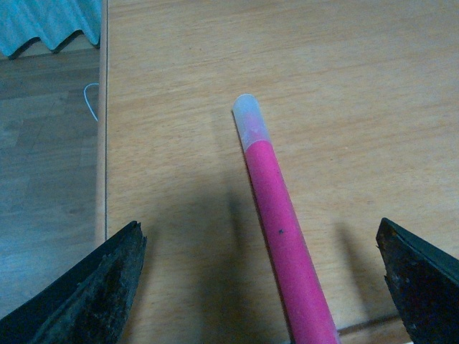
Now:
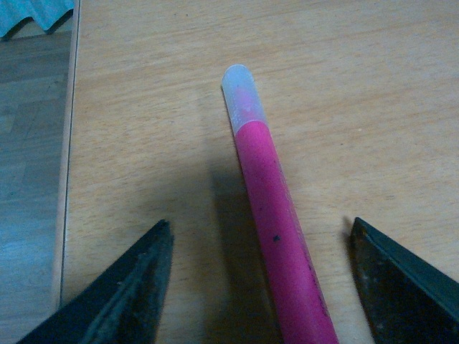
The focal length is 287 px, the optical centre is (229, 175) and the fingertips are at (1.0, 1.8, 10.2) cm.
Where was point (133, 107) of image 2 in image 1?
[158, 128]
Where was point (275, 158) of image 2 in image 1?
[278, 170]
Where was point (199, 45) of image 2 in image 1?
[211, 75]
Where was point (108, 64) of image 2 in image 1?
[135, 90]
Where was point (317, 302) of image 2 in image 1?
[313, 280]
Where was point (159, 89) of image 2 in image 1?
[179, 112]
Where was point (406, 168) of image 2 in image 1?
[383, 179]
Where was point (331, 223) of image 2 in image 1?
[323, 223]
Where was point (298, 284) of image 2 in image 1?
[300, 266]
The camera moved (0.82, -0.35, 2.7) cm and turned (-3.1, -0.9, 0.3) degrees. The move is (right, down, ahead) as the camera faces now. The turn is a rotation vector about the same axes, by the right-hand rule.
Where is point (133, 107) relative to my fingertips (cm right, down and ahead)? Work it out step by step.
In image 1: (158, 128)
Lens distortion: small
With the camera's turn undone = (158, 128) rotated by (3.1, 0.9, -0.3) degrees = (162, 112)
Parallax in x = 162 - 133 = 29 px
Pixels from centre = 162 - 229 = -67 px
Depth = (focal length * move right - pixels from centre * move ahead) / parallax = (287 * 0.82 - (-67) * 2.7) / 29 = (235.34 - (-180.9)) / 29 = 416.24 / 29 = 14.4 cm
Right of the camera = (x - centre x) * depth / focal length = (133 - 229) * 14.4 / 287 = -4.8 cm
Down from the camera = (y - centre y) * depth / focal length = (107 - 175) * 14.4 / 287 = -3.4 cm
Offset = (right, down, depth) - fingertips = (-4.8, -3.4, 14.4) - (1.0, 1.8, 10.2) = (-5.8, -5.2, 4.2) cm
Between the fingers? no
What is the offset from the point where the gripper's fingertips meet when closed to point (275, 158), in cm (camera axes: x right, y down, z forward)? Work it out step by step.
In image 1: (278, 170)
Lens distortion: small
With the camera's turn undone = (278, 170) rotated by (3.1, 0.9, -0.3) degrees = (283, 154)
Parallax in x = 283 - 275 = 8 px, too small to triangulate
Depth by eye ~ 11.1 cm
Right of the camera = (x - centre x) * depth / focal length = (275 - 229) * 11.1 / 287 = 1.8 cm
Down from the camera = (y - centre y) * depth / focal length = (158 - 175) * 11.1 / 287 = -0.7 cm
Offset = (right, down, depth) - fingertips = (1.8, -0.7, 11.1) - (1.0, 1.8, 10.2) = (0.8, -2.5, 0.9) cm
Between the fingers? no
